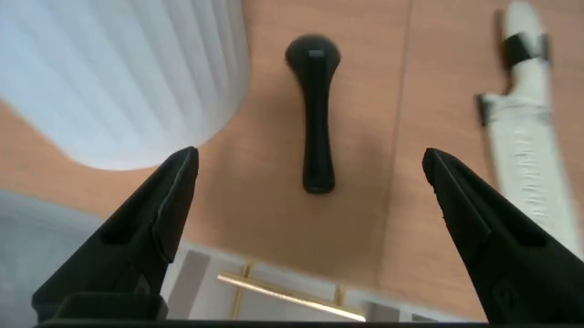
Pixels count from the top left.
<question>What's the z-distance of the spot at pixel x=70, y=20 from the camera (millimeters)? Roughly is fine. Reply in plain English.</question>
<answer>Looking through the camera, the spot at pixel x=70, y=20 is about 105 millimeters away.</answer>
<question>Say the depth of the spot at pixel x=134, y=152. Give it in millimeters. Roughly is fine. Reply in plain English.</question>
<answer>The range from the camera to the spot at pixel x=134, y=152 is 173 millimeters.</answer>
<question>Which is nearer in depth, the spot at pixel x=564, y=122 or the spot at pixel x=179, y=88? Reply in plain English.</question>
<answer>Measured from the camera, the closer of the spot at pixel x=564, y=122 and the spot at pixel x=179, y=88 is the spot at pixel x=179, y=88.</answer>
